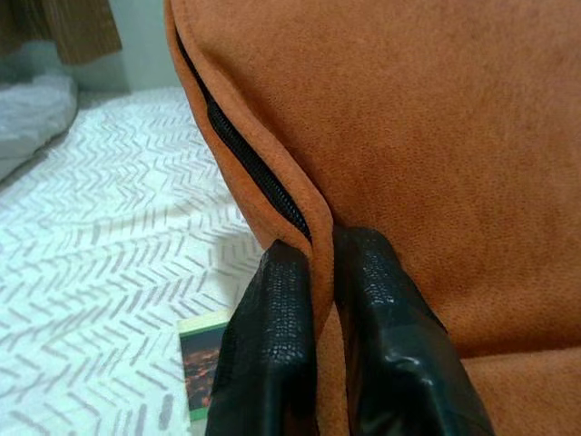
Roughly how much farther back than the spot at pixel <359, 215> is the spot at pixel <165, 302>? A rough figure will do. Answer: 319 millimetres.
How far does the camera sit from the small flat printed card located at <202, 360>? A rough figure will do. Answer: 364 millimetres.
I'd like the distance from the camera to the spot at pixel <14, 419>. A rough figure will do. Answer: 314 millimetres.
